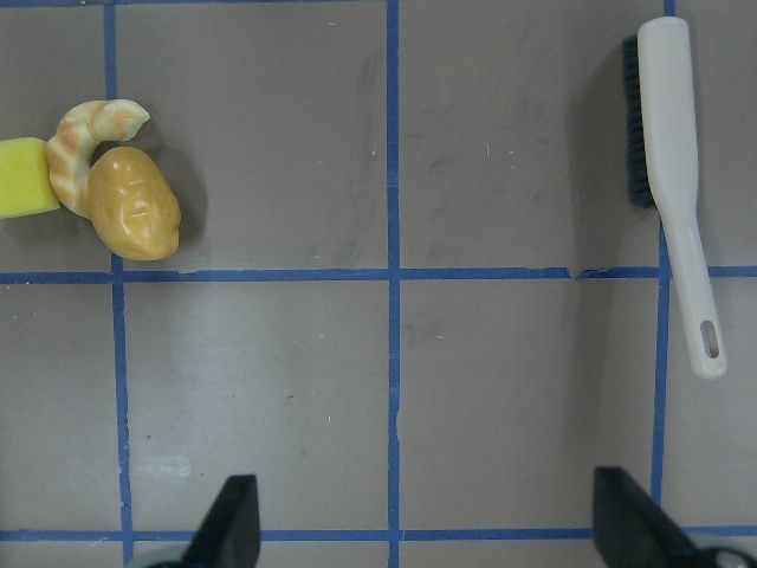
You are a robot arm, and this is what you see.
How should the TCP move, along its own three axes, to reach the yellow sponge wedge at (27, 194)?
0.307 meters left, then 0.102 meters up, then 0.301 meters forward

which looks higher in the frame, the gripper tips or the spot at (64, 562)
the gripper tips

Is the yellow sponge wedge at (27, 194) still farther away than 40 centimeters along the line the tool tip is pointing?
nope

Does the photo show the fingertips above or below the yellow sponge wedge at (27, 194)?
below

